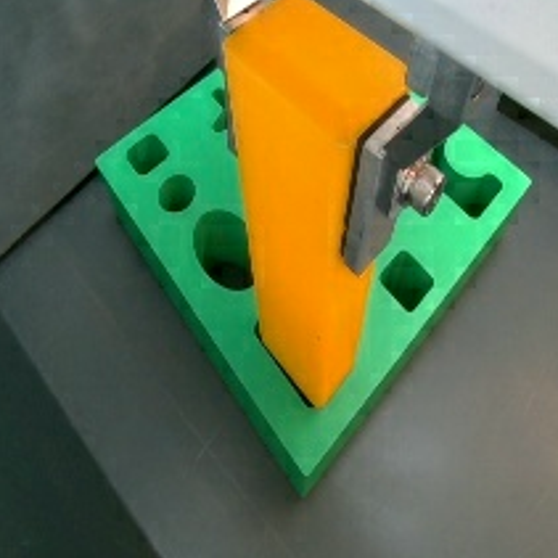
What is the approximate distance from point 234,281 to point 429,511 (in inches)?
6.95

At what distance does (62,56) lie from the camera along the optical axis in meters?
0.339

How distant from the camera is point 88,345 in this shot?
11.82 inches

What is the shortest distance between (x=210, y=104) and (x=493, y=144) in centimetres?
25.7

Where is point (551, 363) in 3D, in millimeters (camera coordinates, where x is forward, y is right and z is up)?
(292, 193, -45)

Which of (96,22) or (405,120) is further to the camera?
(96,22)

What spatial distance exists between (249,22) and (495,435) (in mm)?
250

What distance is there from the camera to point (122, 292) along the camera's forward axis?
31.8 centimetres

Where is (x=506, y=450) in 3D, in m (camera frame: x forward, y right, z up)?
(0.268, 0.147, -0.083)

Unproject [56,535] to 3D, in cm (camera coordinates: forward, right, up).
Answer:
(19.3, -10.4, -9.0)

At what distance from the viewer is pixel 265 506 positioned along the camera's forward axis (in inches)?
10.08

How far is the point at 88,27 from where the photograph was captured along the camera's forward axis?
348mm

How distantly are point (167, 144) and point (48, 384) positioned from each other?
0.508 ft

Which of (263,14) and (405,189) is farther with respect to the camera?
(263,14)

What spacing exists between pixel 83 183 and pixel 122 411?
6.61 inches

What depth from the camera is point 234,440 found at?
27.2cm

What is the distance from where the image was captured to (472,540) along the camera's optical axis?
9.74 inches

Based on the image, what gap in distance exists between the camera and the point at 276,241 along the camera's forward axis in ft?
0.529

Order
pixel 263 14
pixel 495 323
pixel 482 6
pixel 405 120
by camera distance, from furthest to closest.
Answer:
pixel 495 323
pixel 263 14
pixel 405 120
pixel 482 6

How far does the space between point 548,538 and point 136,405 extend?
266mm

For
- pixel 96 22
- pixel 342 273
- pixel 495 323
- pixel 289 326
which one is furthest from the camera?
pixel 96 22

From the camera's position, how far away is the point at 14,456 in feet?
0.685

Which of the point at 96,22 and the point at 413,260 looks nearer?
the point at 413,260
